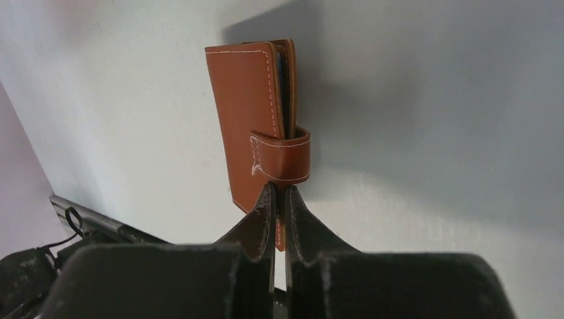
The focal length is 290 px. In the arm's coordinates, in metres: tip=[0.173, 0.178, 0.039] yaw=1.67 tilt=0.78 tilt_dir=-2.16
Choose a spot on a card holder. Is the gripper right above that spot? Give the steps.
Card holder: at (251, 68)
Spot straight below the gripper: (313, 170)
Error right in the picture ≈ -0.017 m
Error up in the picture ≈ 0.060 m
Picture right, in the arm's axes = (cos(yaw), sin(yaw)) = (cos(1.67), sin(1.67)) = (-0.099, 0.995)
Picture up, in the arm's axes = (-sin(yaw), cos(yaw)) = (-0.995, -0.099)
Move = error right × picture right + error up × picture up = -0.017 × (-0.099, 0.995) + 0.060 × (-0.995, -0.099) = (-0.058, -0.023) m
Target = tip + move = (0.173, 0.178) + (-0.058, -0.023) = (0.115, 0.155) m
Distance to move = √((-0.058)² + (-0.023)²) = 0.062 m
Lined up (within 0.02 m)? 0.062 ≥ 0.02, so no
